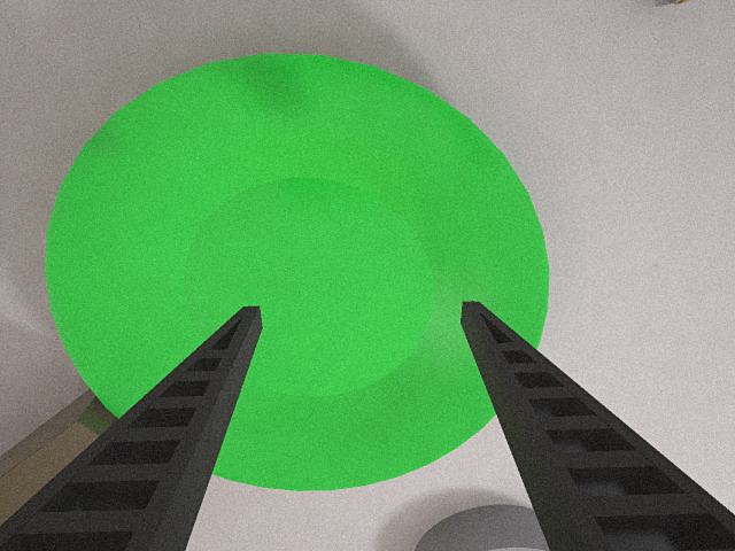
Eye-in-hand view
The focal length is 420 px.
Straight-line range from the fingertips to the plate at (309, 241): 59 millimetres.
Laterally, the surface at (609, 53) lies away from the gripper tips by 83 millimetres to the right.
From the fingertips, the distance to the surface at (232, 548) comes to 217 millimetres.
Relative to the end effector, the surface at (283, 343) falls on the left.
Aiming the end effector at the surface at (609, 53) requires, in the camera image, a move up.
